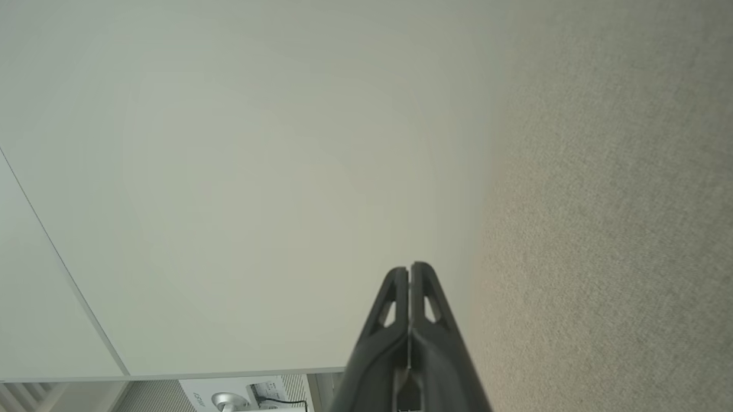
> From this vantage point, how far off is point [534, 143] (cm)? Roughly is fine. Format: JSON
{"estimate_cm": 29}
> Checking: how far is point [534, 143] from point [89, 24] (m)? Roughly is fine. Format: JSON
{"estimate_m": 0.76}
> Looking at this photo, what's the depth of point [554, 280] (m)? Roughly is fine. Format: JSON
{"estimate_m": 0.25}
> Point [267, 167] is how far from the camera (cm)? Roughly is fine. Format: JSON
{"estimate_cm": 80}
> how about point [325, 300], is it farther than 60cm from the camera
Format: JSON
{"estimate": true}
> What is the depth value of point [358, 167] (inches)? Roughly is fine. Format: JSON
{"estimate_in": 31}
